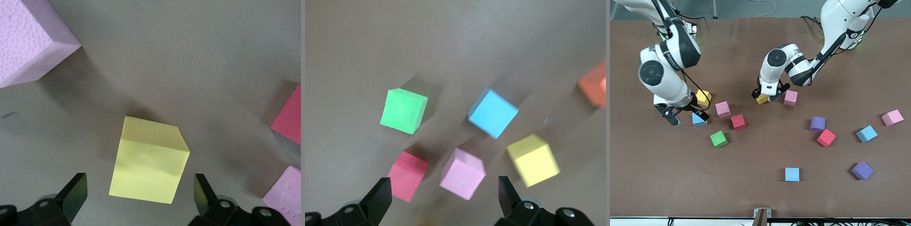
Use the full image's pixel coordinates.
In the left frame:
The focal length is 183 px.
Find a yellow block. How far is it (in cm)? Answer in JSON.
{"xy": [149, 160], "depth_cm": 15.3}
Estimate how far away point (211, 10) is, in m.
0.177
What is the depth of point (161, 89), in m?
0.200
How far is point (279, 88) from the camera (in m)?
0.207
